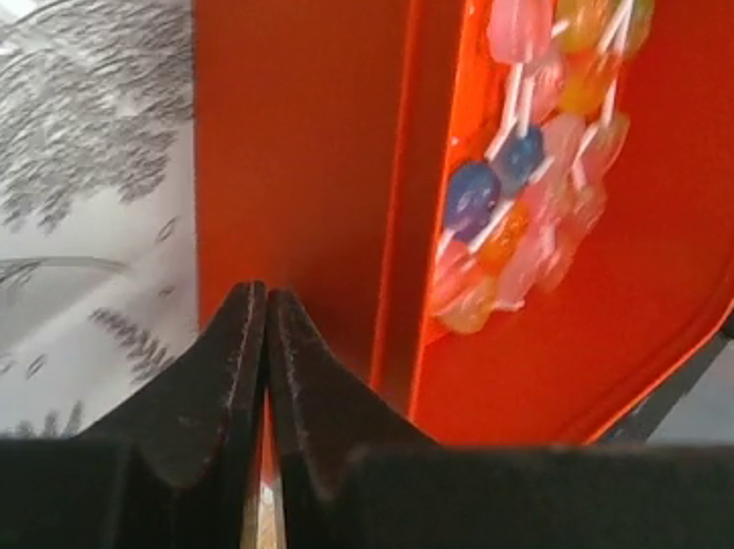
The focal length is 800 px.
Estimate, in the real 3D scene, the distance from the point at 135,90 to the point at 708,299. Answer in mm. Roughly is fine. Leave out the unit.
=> 215
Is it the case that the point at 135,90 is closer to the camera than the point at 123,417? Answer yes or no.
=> No.
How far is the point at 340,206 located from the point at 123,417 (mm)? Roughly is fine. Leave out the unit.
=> 55
